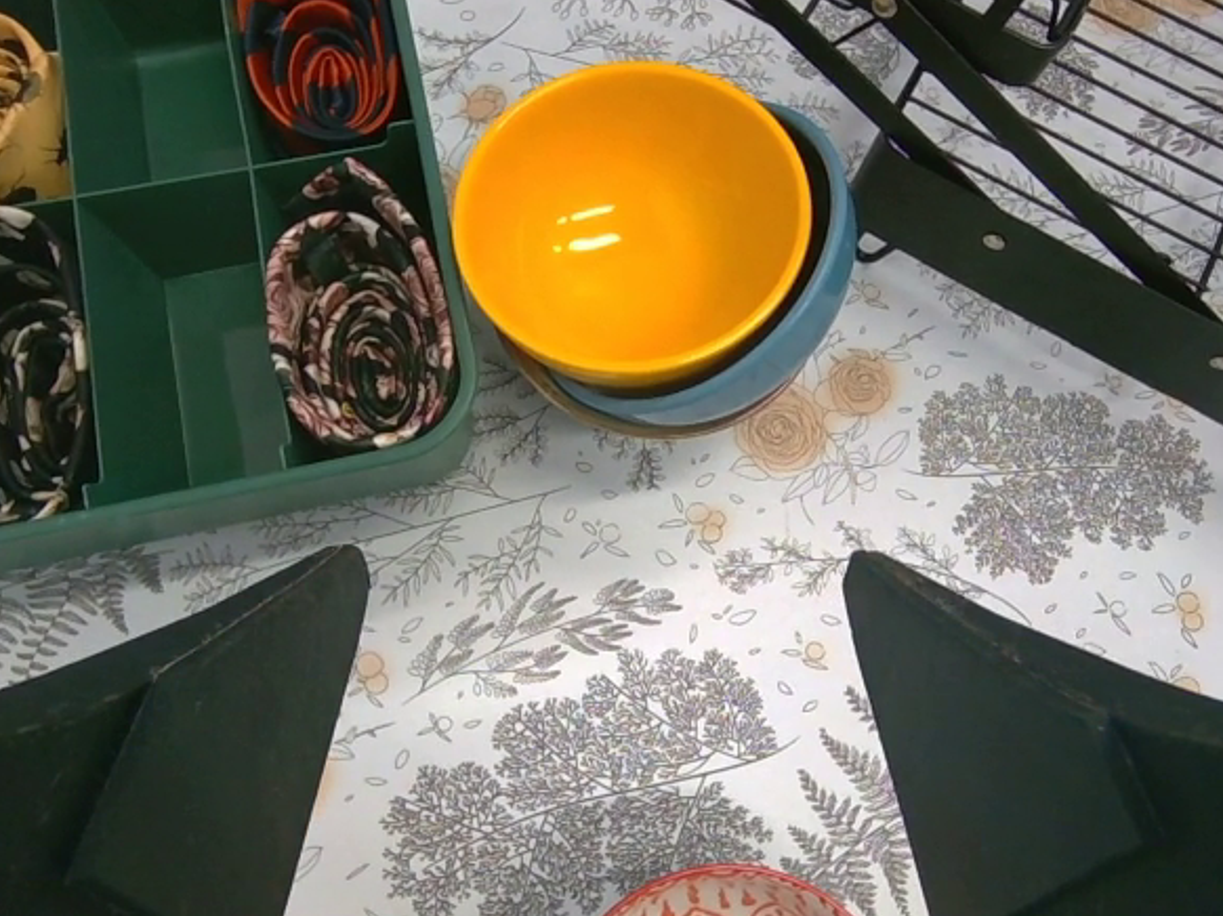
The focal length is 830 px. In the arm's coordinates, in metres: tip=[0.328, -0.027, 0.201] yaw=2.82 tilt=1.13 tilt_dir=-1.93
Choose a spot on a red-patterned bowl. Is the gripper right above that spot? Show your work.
Red-patterned bowl: at (709, 912)
Going straight down, the gripper lands at: (570, 629)
Offset right in the image ≈ 0.050 m
Offset up in the image ≈ -0.100 m
Image right, in the arm's axes = (cos(yaw), sin(yaw)) = (cos(2.82), sin(2.82)) = (-0.949, 0.316)
Image up, in the arm's axes = (-sin(yaw), cos(yaw)) = (-0.316, -0.949)
Move = offset right × image right + offset up × image up = 0.050 × (-0.949, 0.316) + (-0.100) × (-0.316, -0.949) = (-0.016, 0.111) m
Target = tip + move = (0.328, -0.027) + (-0.016, 0.111) = (0.312, 0.084) m
Distance to move = √((-0.016)² + 0.111²) = 0.112 m
Lined up (within 0.02 m)? 0.112 ≥ 0.02, so no
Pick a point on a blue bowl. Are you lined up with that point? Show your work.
Blue bowl: at (789, 339)
Going straight down, the gripper lands at: (570, 629)
Offset right in the image ≈ 0.059 m
Offset up in the image ≈ 0.077 m
Image right, in the arm's axes = (cos(yaw), sin(yaw)) = (cos(2.82), sin(2.82)) = (-0.949, 0.316)
Image up, in the arm's axes = (-sin(yaw), cos(yaw)) = (-0.316, -0.949)
Move = offset right × image right + offset up × image up = 0.059 × (-0.949, 0.316) + 0.077 × (-0.316, -0.949) = (-0.080, -0.054) m
Target = tip + move = (0.328, -0.027) + (-0.080, -0.054) = (0.248, -0.081) m
Distance to move = √((-0.080)² + (-0.054)²) = 0.097 m
Lined up (within 0.02 m)? 0.097 ≥ 0.02, so no
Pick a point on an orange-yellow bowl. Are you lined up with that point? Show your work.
Orange-yellow bowl: at (635, 198)
Going straight down, the gripper lands at: (570, 629)
Offset right in the image ≈ 0.017 m
Offset up in the image ≈ 0.141 m
Image right, in the arm's axes = (cos(yaw), sin(yaw)) = (cos(2.82), sin(2.82)) = (-0.949, 0.316)
Image up, in the arm's axes = (-sin(yaw), cos(yaw)) = (-0.316, -0.949)
Move = offset right × image right + offset up × image up = 0.017 × (-0.949, 0.316) + 0.141 × (-0.316, -0.949) = (-0.061, -0.128) m
Target = tip + move = (0.328, -0.027) + (-0.061, -0.128) = (0.267, -0.155) m
Distance to move = √((-0.061)² + (-0.128)²) = 0.142 m
Lined up (within 0.02 m)? 0.142 ≥ 0.02, so no
